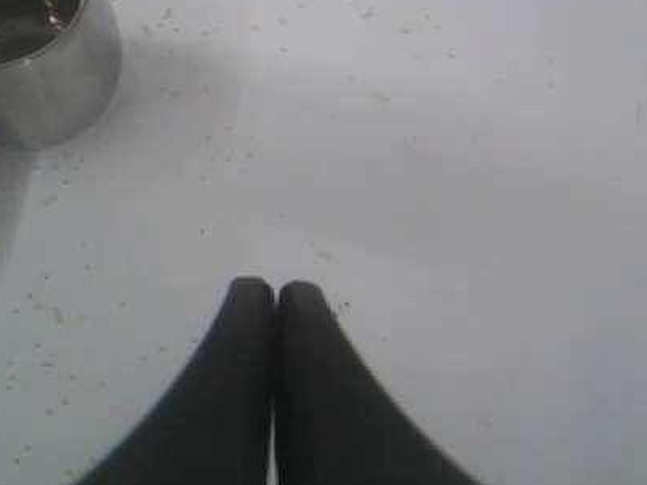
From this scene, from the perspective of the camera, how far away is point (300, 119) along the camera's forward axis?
343mm

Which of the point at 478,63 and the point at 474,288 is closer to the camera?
the point at 474,288

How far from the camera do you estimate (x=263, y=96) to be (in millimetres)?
345

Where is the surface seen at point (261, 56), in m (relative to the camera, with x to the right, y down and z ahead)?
(-0.028, -0.084, 0.352)

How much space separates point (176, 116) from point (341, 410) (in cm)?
27.1

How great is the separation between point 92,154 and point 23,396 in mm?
100

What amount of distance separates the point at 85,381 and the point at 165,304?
40 millimetres

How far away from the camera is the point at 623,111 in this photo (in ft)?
1.173

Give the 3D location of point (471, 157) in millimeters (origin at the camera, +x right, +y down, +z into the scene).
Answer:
(64, -37, 344)

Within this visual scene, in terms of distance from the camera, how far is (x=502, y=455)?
0.999ft

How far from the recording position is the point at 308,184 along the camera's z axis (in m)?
0.333

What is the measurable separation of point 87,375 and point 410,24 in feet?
0.686

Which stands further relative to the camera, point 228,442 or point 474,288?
point 474,288

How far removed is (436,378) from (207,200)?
0.376 ft

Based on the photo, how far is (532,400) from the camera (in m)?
0.312

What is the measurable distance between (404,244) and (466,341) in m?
0.045

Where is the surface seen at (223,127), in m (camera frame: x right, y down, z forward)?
(-0.043, -0.050, 0.338)

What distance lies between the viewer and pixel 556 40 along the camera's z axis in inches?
14.47

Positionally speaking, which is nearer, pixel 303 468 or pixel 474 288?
pixel 303 468

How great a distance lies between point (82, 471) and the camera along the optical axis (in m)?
0.289

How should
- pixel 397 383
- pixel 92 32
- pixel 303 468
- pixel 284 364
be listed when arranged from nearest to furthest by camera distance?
1. pixel 303 468
2. pixel 284 364
3. pixel 92 32
4. pixel 397 383

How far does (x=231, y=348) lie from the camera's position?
3.89 inches

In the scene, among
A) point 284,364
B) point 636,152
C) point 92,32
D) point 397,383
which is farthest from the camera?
point 636,152
